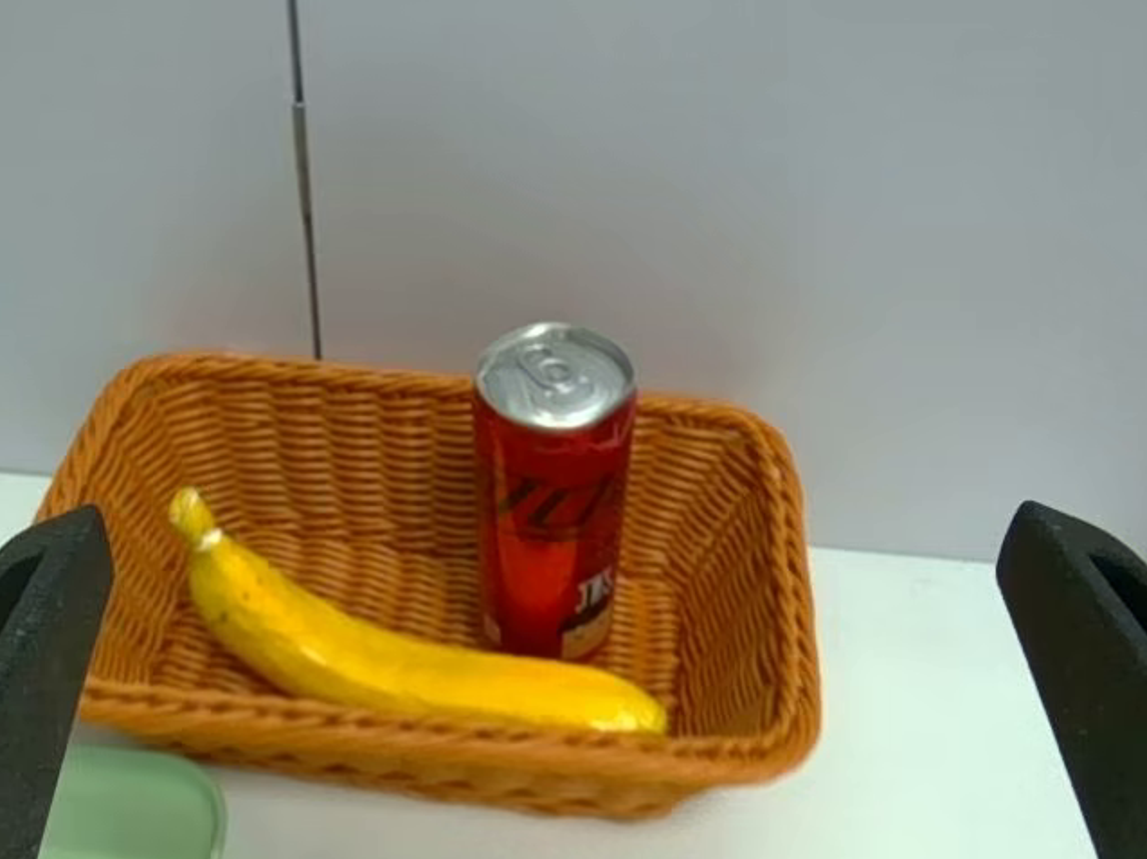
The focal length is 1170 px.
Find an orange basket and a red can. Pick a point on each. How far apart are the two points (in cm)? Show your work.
Orange basket: at (370, 460), depth ≈ 53.5 cm
Red can: at (555, 494), depth ≈ 41.4 cm
Gap in the image plane ≈ 7.8 cm
Depth gap = 53.5 - 41.4 = 12.1 cm
Distance = sqrt(gap in the image plane^2 + depth gap^2) = sqrt(7.8^2 + 12.1^2) = 14.4 cm
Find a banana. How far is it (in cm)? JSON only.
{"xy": [388, 658], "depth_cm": 45.9}
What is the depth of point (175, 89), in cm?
43.5
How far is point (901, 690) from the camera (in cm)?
51.9
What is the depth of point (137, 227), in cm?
48.4
